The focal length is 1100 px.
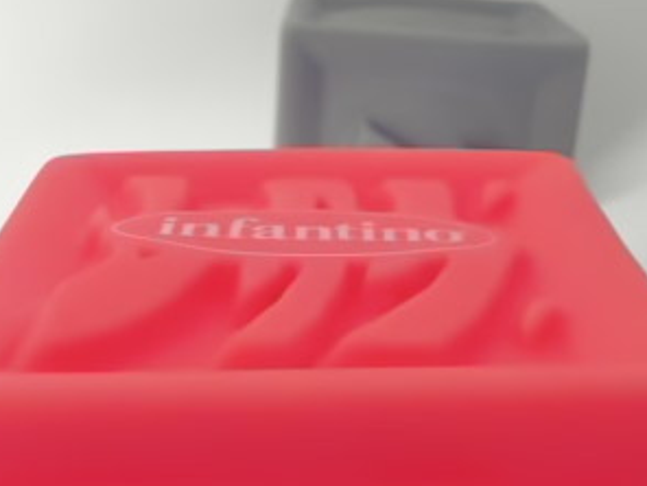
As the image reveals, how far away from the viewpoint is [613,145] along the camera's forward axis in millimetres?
247

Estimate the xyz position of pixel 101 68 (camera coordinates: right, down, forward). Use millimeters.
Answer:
(-49, -38, 243)

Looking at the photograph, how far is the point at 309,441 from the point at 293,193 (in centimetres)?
3.4

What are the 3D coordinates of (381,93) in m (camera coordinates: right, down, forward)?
(0.010, -0.026, 0.193)

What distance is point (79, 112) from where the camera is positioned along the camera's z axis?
0.810 feet

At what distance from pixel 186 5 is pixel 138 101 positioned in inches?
0.96

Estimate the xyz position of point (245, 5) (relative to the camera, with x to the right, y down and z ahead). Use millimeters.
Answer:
(-17, -51, 238)

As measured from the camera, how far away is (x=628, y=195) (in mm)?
251

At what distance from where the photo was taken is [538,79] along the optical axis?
189mm

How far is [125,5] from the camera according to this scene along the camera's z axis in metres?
0.238

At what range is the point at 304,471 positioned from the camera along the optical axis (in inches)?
2.72

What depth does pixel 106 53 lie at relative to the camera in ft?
0.794

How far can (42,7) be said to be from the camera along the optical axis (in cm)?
23.9

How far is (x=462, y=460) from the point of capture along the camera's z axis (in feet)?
0.228
